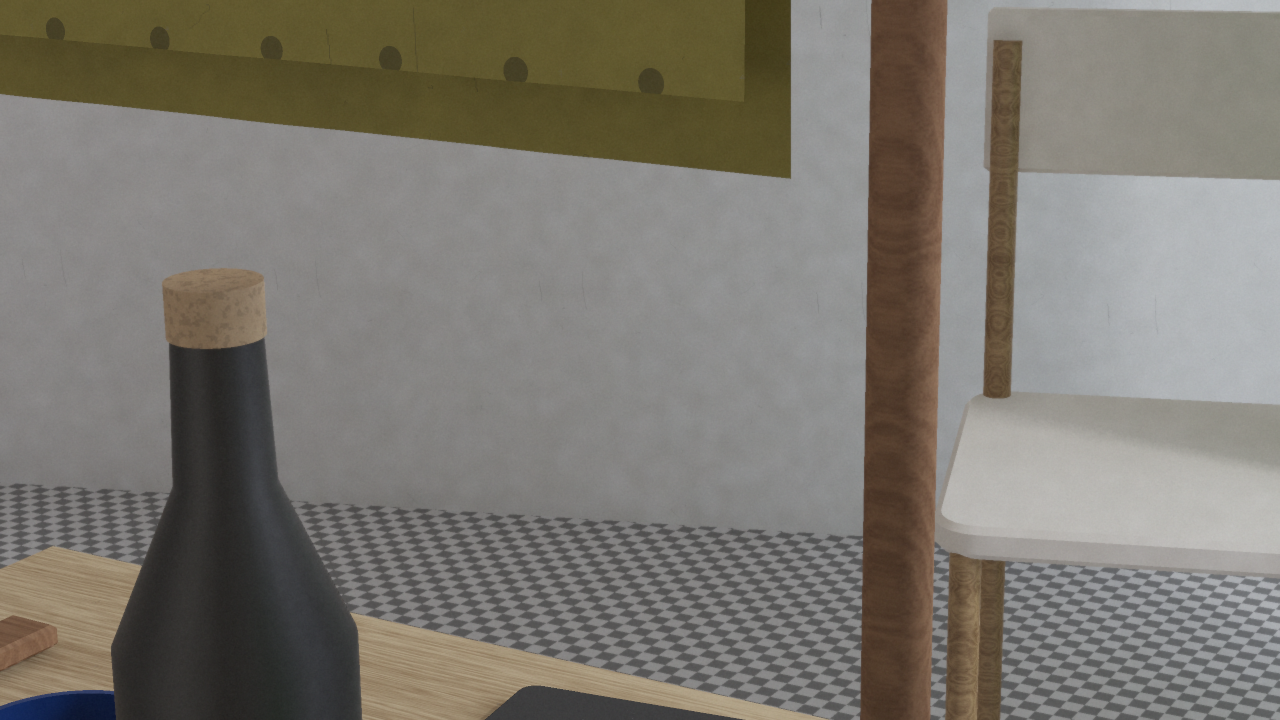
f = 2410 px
Which sits further from the lens, the surface at [1025, 342] or the surface at [544, 113]? -> The surface at [1025, 342]
Please tell me the depth of the surface at [956, 70] as seen from the camera. -> 3.17 metres
The surface at [246, 702] is how far from the camera? -> 0.72 metres
Which is closer to where the photo was taken from, the surface at [139, 100] or the surface at [513, 371]? -> The surface at [139, 100]
Estimate the camera's range to the surface at [855, 335]. -> 3.30 metres
